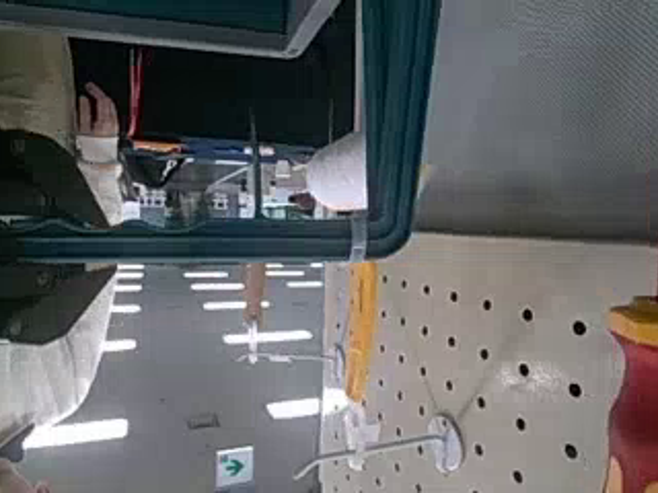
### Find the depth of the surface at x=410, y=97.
It's roughly 4.9 inches from the lens.

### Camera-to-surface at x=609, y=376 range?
Depth: 7.7 inches.

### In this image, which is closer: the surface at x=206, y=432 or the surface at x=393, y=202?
The surface at x=393, y=202 is the nearer one.

